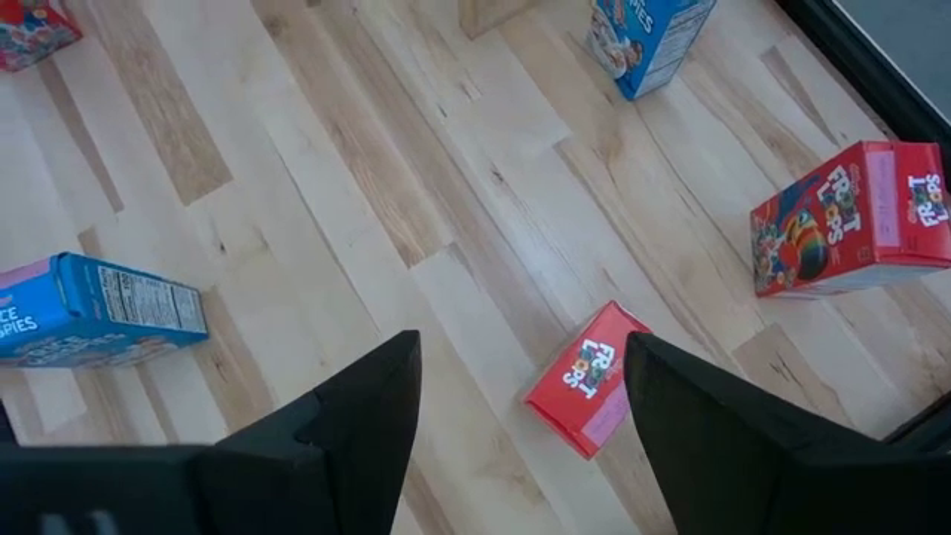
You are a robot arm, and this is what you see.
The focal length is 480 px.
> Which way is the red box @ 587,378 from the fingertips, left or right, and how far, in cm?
Right by 4.3 cm
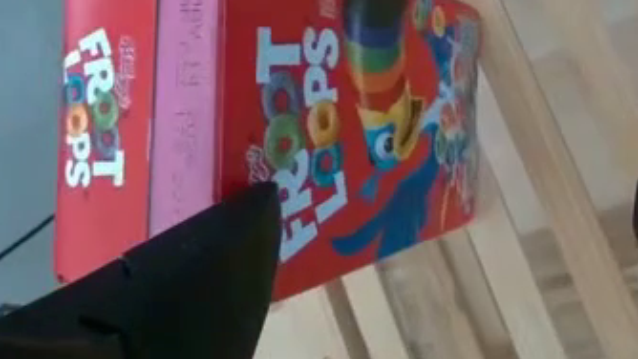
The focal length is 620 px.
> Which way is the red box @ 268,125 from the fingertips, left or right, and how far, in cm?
Left by 3.4 cm
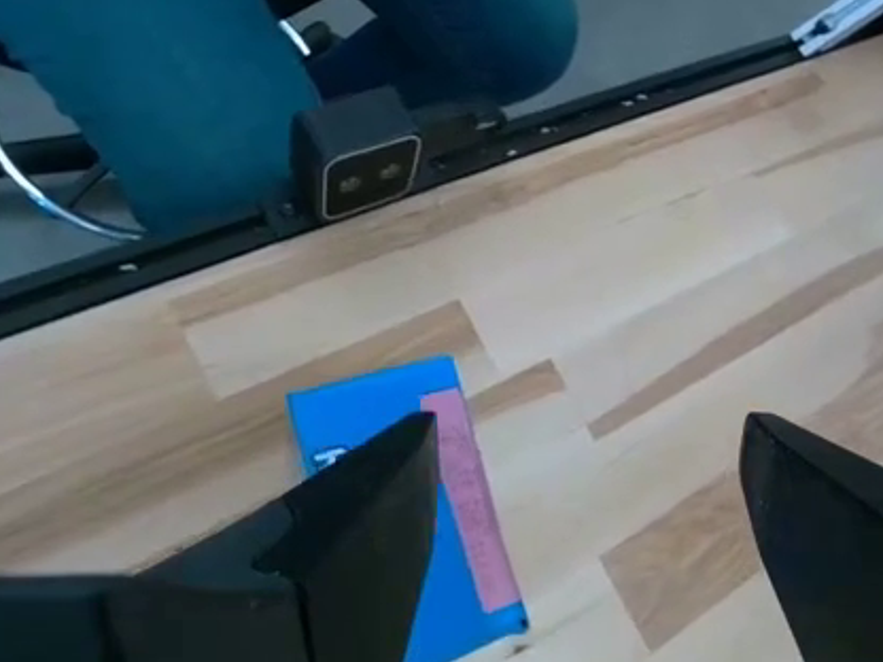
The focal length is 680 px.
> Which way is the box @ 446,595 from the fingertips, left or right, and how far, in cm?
Left by 3.0 cm
